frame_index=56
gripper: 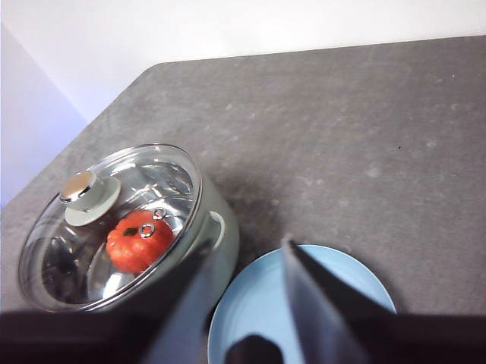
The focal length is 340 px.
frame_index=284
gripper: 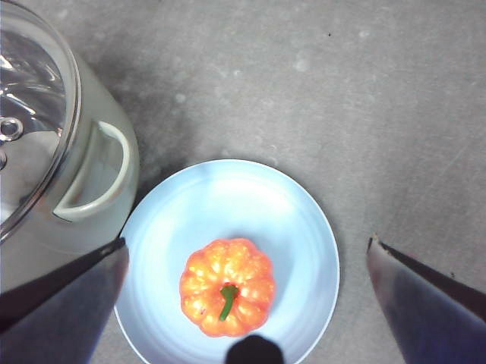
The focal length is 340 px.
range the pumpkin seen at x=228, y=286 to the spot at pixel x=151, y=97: 241 millimeters
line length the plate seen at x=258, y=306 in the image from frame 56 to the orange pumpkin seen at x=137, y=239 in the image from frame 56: 165 millimeters
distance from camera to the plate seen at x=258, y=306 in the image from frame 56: 412 millimeters
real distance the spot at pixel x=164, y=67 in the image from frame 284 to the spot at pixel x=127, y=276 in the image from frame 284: 243 millimeters
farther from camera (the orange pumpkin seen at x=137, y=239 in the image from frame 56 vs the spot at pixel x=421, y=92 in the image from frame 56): the spot at pixel x=421, y=92 in the image from frame 56
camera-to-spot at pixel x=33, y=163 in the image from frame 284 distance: 359 millimeters
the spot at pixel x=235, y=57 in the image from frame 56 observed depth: 886 millimeters
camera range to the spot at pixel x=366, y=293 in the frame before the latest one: 370 millimeters
